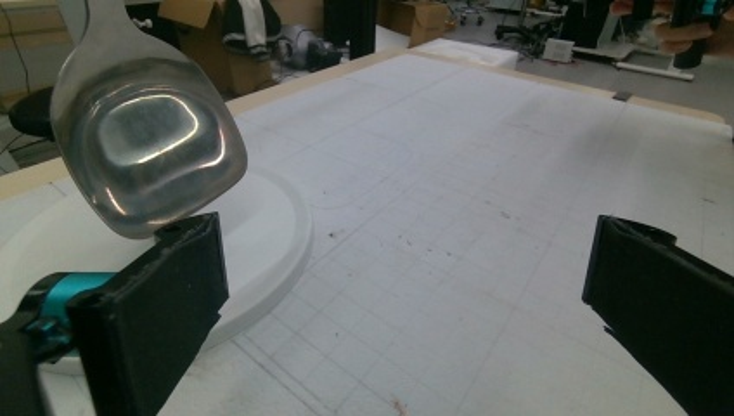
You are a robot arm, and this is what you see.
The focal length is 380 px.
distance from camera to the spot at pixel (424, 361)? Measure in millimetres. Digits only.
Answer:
204
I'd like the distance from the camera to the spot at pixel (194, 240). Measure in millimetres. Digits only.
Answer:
76
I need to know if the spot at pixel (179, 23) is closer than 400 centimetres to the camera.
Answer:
yes
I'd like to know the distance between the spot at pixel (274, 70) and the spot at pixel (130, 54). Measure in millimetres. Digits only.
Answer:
2451
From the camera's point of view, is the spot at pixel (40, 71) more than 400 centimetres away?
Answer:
no
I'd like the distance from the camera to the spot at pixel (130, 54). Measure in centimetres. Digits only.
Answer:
19.8
